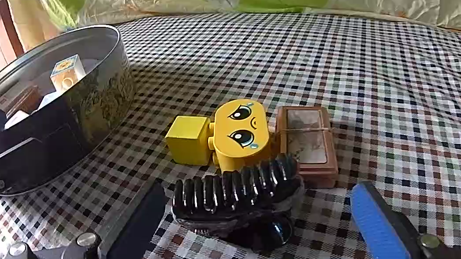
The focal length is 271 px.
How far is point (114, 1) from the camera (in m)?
0.506
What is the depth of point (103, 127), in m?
0.230
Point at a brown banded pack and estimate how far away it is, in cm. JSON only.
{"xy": [309, 141], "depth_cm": 19.1}
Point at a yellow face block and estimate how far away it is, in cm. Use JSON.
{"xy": [228, 138], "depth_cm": 18.1}
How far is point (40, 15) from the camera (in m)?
0.569
